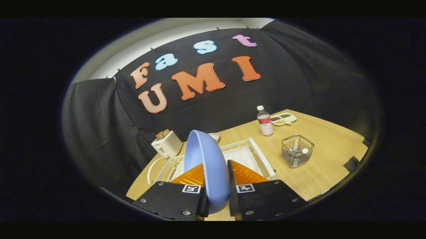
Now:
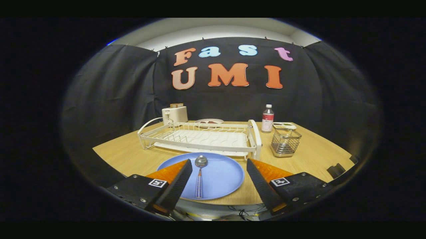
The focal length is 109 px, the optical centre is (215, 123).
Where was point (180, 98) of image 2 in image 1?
[163, 121]
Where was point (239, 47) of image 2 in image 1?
[195, 46]
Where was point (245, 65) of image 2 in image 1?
[211, 65]
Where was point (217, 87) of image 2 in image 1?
[194, 98]
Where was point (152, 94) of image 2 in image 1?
[134, 126]
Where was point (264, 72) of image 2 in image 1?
[234, 65]
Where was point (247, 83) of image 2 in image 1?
[222, 84]
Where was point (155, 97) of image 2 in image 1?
[138, 127]
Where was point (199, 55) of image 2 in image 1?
[156, 68]
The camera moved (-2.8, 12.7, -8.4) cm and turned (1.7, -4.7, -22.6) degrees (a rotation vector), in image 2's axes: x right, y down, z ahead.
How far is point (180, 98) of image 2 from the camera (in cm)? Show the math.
Same point in image 1: (163, 121)
Lens distortion: too large to triangulate
Estimated depth ~ 95.8 cm
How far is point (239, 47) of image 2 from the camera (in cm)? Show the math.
Same point in image 1: (195, 46)
Lens distortion: too large to triangulate
Estimated depth ~ 72.0 cm
